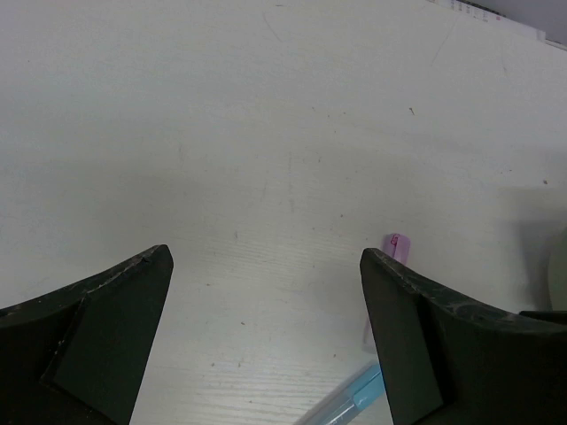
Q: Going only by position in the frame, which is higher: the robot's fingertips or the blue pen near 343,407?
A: In the frame, the robot's fingertips appear higher than the blue pen near 343,407.
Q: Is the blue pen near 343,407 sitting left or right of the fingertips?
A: It's right for the blue pen near 343,407.
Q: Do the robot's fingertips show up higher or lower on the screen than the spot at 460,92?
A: In the photo, the robot's fingertips appear lower than the spot at 460,92.
